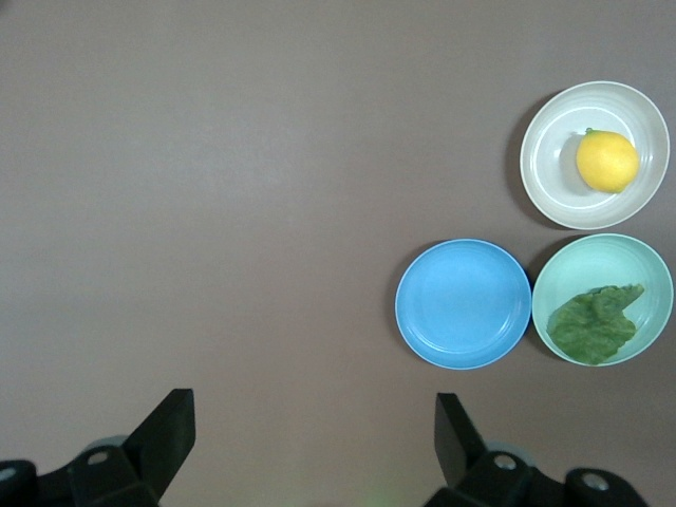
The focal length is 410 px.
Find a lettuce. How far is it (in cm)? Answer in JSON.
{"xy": [599, 324], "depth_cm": 58.9}
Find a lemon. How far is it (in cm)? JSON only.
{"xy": [607, 161], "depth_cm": 51.9}
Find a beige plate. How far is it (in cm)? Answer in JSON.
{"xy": [549, 180], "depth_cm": 57.5}
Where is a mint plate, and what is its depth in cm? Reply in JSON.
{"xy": [593, 260], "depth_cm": 58.7}
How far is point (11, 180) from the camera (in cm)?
62.1
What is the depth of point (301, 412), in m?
0.657
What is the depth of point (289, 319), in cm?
63.4
